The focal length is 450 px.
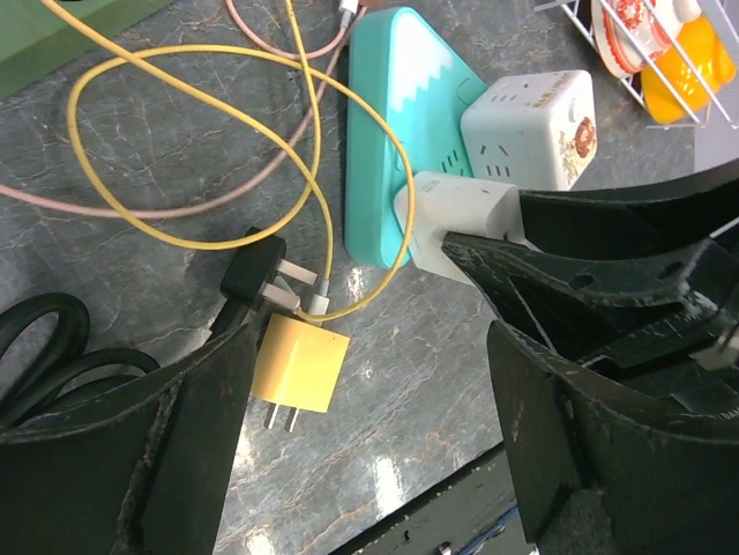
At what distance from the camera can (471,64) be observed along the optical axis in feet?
1.08

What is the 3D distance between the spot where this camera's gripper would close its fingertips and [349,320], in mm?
128

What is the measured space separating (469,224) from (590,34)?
0.29m

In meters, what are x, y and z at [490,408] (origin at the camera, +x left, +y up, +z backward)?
(-0.093, -0.105, -0.367)

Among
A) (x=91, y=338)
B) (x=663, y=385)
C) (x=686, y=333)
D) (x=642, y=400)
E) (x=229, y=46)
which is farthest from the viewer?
(x=229, y=46)

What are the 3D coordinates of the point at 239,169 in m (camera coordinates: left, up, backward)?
(0.069, 0.056, -0.229)

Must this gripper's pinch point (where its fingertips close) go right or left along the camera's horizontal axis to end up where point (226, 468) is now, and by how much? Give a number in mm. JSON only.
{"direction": "left", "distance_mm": 38}

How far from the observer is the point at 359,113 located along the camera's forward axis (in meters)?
0.24

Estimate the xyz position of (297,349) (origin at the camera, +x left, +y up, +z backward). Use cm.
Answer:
(3.9, -3.5, -22.4)

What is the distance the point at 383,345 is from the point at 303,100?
155mm

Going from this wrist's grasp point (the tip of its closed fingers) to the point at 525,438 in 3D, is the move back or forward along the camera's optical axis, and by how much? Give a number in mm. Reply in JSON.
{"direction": "back", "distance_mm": 38}

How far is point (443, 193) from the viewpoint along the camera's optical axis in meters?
0.22

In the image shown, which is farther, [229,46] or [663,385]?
[229,46]

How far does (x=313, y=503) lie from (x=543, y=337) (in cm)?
16.9

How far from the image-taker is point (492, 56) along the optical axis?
0.34 metres

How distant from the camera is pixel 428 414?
32.4cm

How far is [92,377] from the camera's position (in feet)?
0.63

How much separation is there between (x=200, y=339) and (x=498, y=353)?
151 millimetres

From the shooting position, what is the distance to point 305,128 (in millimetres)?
250

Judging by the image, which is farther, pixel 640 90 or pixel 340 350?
pixel 640 90

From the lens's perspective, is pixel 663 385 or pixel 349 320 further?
pixel 349 320

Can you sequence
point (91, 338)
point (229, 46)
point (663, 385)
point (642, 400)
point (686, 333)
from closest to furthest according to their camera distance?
point (642, 400) → point (686, 333) → point (663, 385) → point (91, 338) → point (229, 46)

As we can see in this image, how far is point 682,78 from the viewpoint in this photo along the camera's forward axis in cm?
42.6

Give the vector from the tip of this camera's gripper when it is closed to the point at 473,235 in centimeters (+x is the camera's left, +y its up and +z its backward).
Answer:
(-4.7, 3.9, -6.2)

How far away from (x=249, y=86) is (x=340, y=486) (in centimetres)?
23.6

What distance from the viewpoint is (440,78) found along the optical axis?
0.821ft

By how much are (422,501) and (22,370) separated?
0.26 m
